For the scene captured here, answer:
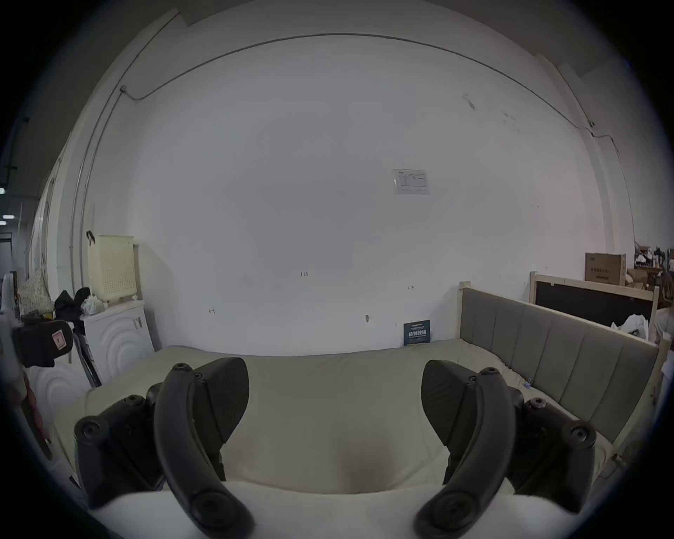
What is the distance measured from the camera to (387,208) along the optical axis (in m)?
1.086

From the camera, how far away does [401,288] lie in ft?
3.656

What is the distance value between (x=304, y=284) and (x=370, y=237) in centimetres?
45.1

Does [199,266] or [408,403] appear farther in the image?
[199,266]

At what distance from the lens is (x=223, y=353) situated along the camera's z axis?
1107mm

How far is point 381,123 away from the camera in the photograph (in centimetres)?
103.7

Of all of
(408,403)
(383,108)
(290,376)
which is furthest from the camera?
(383,108)

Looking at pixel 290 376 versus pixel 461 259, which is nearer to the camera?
pixel 290 376

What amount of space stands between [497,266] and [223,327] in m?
1.891

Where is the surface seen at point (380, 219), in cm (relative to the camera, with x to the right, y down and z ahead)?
(24.3, -28.7, 109.0)

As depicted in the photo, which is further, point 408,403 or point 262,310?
point 262,310

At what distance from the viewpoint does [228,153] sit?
105.9 centimetres

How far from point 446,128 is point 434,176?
1.427 ft

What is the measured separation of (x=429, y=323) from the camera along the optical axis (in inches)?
44.37

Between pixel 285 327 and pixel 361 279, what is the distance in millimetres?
523

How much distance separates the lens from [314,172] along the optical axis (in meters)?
1.069

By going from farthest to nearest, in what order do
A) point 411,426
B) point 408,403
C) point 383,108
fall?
point 383,108
point 408,403
point 411,426

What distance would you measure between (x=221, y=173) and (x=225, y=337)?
1.077 meters

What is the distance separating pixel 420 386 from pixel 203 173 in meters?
1.740

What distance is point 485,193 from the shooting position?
106.5 centimetres

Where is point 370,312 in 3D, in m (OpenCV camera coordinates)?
(0.190, 0.242, 1.119)

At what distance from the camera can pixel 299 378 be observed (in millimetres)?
839

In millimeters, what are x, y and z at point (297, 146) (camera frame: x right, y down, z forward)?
(-240, -756, 1056)
